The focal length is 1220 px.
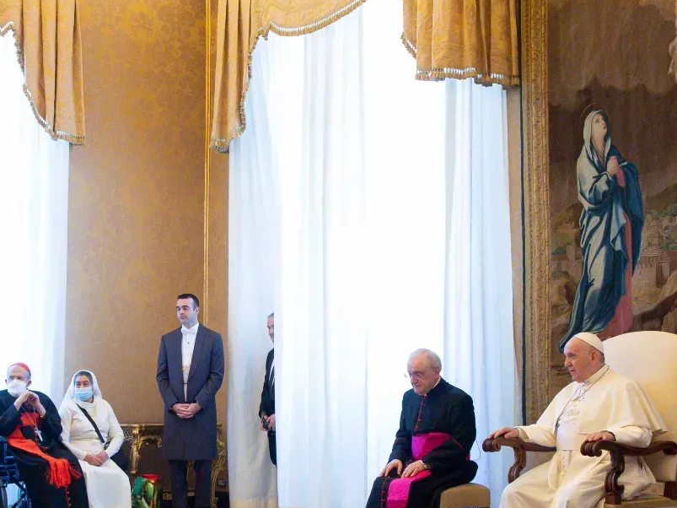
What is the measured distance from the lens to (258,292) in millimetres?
9055

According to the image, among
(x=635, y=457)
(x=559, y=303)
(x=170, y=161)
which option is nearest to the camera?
(x=635, y=457)

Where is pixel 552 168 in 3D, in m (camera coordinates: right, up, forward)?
(1.18, 0.47, 6.66)

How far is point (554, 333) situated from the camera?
658 cm

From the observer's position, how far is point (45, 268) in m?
8.74

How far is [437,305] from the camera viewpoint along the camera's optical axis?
7.16 metres

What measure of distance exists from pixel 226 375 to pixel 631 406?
14.3 ft

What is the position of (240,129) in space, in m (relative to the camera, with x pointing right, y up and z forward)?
(-0.71, 0.90, 8.92)

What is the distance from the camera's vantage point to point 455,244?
23.0ft

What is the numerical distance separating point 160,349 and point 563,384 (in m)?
3.29

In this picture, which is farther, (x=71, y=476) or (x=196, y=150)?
(x=196, y=150)

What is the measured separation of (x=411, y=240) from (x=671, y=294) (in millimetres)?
1899

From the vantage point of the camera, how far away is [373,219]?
774 cm

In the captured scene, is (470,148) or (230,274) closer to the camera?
(470,148)

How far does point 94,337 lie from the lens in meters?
9.05

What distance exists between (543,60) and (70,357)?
13.7ft

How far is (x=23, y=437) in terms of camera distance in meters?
7.86

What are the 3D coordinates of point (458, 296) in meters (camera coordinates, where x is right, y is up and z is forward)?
(0.69, -0.25, 6.97)

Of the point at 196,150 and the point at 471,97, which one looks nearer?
the point at 471,97

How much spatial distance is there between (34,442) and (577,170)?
3.87 metres

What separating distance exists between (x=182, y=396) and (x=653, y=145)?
397cm

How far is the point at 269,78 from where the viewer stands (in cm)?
898

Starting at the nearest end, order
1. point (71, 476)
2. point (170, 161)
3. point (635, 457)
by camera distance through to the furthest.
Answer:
point (635, 457), point (71, 476), point (170, 161)
